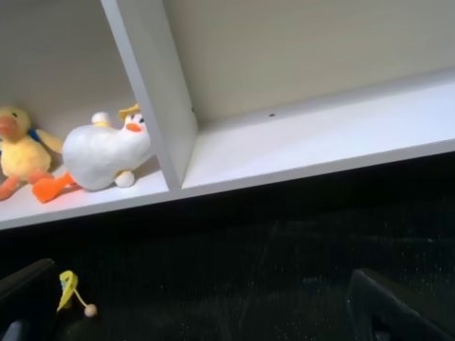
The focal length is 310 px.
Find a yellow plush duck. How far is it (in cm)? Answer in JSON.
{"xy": [21, 152], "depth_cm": 43.1}
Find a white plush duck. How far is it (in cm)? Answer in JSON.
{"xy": [105, 151], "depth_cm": 34.0}
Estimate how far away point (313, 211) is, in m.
0.38
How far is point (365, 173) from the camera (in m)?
0.41
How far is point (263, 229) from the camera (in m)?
0.37
